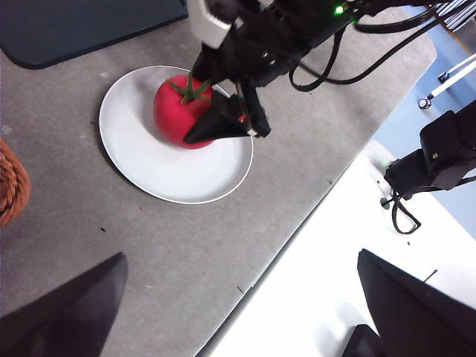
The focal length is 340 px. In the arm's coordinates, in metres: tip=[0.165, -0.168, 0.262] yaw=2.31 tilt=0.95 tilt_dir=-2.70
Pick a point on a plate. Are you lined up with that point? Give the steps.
Plate: pixel (179, 175)
Spot straight below the gripper: (145, 333)
Gap right in the image ≈ 0.013 m
Gap up in the image ≈ 0.170 m
Image right, in the arm's axes = (cos(yaw), sin(yaw)) = (cos(2.31), sin(2.31)) = (-0.674, 0.739)
Image up, in the arm's axes = (-sin(yaw), cos(yaw)) = (-0.739, -0.674)
Move = gap right × image right + gap up × image up = 0.013 × (-0.674, 0.739) + 0.170 × (-0.739, -0.674) = (-0.134, -0.105) m
New position = tip + move = (0.165, -0.168) + (-0.134, -0.105) = (0.031, -0.273) m
Length of the move = √((-0.134)² + (-0.105)²) = 0.170 m
Lined up (within 0.02 m)? 0.170 ≥ 0.02, so no
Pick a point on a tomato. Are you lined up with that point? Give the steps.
Tomato: pixel (182, 100)
Spot straight below the gripper: (145, 333)
Gap right in the image ≈ -0.006 m, ignoring height (the point only appears right of the landing spot because of the viewpoint)
Gap up in the image ≈ 0.218 m
Image right, in the arm's axes = (cos(yaw), sin(yaw)) = (cos(2.31), sin(2.31)) = (-0.674, 0.739)
Image up, in the arm's axes = (-sin(yaw), cos(yaw)) = (-0.739, -0.674)
Move = gap right × image right + gap up × image up = -0.006 × (-0.674, 0.739) + 0.218 × (-0.739, -0.674) = (-0.157, -0.151) m
New position = tip + move = (0.165, -0.168) + (-0.157, -0.151) = (0.008, -0.319) m
Length of the move = √((-0.157)² + (-0.151)²) = 0.218 m
Lined up (within 0.02 m)? 0.218 ≥ 0.02, so no
